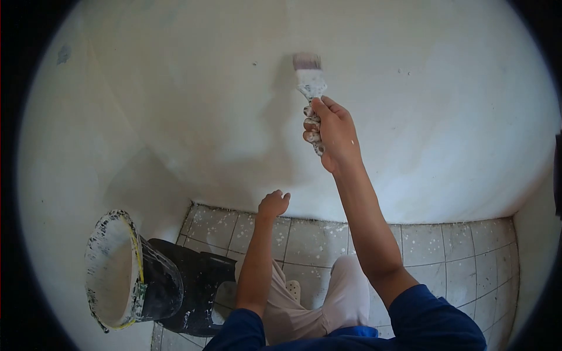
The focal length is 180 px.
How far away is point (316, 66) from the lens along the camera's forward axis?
0.277 meters

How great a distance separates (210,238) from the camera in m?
0.885

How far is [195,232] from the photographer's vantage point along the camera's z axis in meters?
0.915

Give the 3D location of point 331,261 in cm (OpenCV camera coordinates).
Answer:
(18.4, 42.2, 78.5)

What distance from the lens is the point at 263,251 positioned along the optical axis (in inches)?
14.06

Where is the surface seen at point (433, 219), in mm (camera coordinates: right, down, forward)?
(789, 255, 761)

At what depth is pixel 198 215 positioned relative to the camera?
3.256 ft

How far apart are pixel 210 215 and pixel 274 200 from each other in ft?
2.274

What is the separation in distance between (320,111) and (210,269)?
52.5 cm

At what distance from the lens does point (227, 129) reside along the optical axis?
492mm

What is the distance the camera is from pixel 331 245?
826 mm

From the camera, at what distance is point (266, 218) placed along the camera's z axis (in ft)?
1.342

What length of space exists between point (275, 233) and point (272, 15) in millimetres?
899

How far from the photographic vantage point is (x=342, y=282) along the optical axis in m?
0.516

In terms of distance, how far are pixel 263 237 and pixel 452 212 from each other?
104.4 centimetres

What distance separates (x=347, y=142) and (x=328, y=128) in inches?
1.20

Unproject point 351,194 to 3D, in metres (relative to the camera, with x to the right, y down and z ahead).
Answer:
(0.083, 0.030, 0.247)
